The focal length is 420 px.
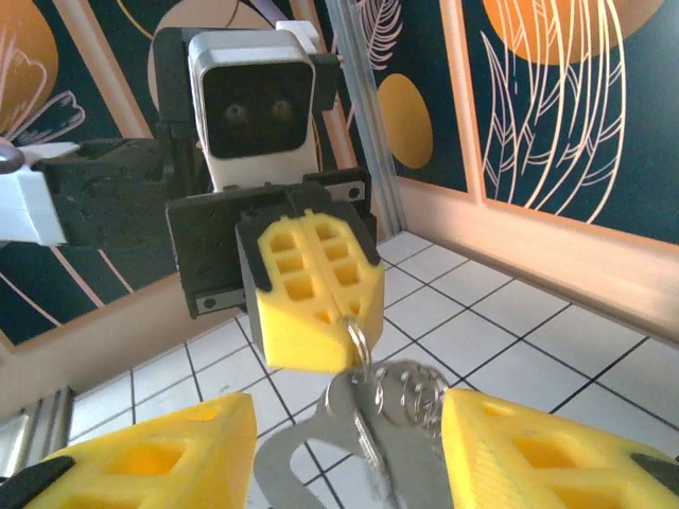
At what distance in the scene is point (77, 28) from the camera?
0.611m

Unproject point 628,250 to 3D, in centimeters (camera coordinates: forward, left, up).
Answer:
(49.8, -34.7, 1.0)

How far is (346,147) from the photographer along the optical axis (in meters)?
0.862

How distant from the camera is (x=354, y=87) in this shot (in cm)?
81.4

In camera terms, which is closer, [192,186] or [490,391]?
[192,186]

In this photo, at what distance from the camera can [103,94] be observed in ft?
2.132

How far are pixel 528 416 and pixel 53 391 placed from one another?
891 millimetres

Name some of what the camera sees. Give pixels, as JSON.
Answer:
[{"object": "keyring", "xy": [358, 341]}, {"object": "keys", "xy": [337, 439]}]

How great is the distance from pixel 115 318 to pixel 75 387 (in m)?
0.148

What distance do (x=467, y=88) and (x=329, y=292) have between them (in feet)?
1.841

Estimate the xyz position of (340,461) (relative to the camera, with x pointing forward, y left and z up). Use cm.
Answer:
(46.5, -0.1, -22.6)

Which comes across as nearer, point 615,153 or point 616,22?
point 616,22

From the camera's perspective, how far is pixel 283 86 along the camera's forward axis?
0.156 metres

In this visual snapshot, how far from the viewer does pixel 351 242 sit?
0.168 m

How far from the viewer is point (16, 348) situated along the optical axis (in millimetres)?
699

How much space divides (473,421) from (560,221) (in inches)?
22.53

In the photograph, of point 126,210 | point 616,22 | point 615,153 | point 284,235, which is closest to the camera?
point 284,235

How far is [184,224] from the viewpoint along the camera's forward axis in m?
0.177
